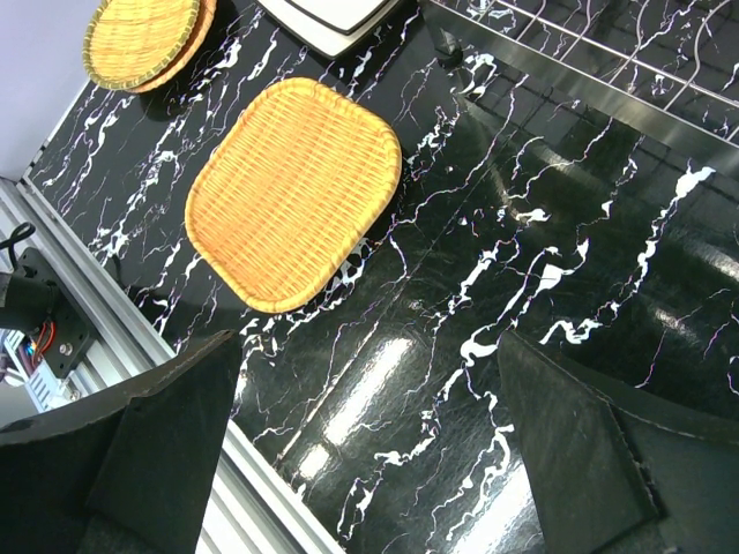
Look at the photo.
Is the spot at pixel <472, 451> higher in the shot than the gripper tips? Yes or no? No
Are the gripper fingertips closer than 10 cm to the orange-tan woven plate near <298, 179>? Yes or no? No
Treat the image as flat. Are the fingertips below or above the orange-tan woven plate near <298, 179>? Below
